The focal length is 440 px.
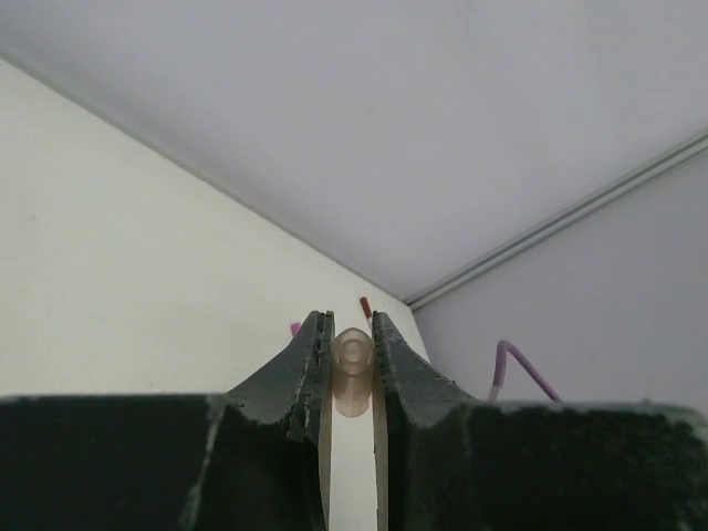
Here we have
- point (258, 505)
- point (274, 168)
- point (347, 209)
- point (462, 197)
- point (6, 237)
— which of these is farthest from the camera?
point (462, 197)

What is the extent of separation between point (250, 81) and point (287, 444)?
0.54 metres

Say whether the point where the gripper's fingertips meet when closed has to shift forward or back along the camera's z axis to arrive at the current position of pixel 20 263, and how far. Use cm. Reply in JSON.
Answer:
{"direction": "forward", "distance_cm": 17.6}

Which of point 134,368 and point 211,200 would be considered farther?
point 211,200

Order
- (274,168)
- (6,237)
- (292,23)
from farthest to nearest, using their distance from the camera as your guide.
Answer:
(274,168) → (292,23) → (6,237)

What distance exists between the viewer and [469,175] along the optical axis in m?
0.74

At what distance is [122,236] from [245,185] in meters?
0.24

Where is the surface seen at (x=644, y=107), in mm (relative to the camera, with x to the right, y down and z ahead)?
(483, -270, 715)

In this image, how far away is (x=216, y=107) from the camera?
1.746 feet

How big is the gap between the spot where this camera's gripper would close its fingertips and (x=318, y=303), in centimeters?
51.6

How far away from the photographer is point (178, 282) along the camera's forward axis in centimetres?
45.1

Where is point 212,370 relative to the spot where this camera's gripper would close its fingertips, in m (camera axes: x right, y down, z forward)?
(-0.139, 0.080, 0.275)

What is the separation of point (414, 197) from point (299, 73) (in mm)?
307

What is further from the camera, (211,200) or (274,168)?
(274,168)

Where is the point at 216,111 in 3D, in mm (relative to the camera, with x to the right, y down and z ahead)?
(-172, -197, 536)

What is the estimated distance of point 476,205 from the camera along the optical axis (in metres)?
0.81

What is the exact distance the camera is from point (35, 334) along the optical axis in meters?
0.31

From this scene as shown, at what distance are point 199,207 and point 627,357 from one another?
0.74m

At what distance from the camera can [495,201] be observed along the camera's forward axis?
0.82 metres

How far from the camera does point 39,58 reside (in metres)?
0.44

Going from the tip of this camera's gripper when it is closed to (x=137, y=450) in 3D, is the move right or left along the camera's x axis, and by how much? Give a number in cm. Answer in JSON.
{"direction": "left", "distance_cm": 1.6}

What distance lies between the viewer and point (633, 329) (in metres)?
0.76

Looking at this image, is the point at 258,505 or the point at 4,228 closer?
the point at 258,505

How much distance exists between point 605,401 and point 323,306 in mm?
519

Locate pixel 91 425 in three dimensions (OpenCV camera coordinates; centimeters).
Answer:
(-2.0, 1.2, 3.3)

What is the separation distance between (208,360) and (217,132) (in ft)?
0.98

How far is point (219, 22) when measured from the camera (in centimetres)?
45.8
